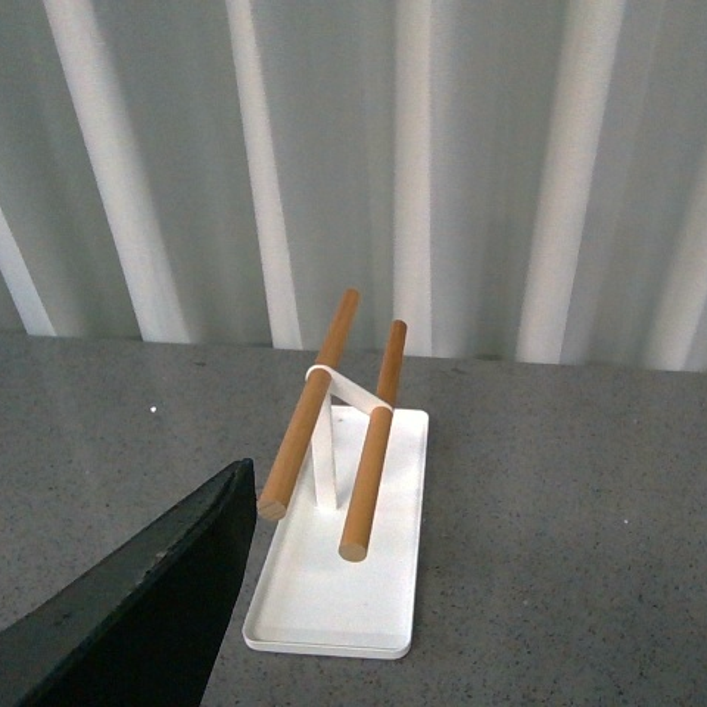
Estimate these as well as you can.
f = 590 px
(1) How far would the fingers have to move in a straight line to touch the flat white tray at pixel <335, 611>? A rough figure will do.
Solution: roughly 337 mm
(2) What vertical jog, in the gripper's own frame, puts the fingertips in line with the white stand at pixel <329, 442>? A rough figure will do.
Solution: 198 mm down
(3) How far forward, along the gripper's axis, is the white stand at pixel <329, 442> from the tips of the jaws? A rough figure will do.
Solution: roughly 267 mm
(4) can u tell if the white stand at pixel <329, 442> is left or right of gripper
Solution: left
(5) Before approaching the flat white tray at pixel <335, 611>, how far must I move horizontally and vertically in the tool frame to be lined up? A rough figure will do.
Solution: 77 mm left, 274 mm down
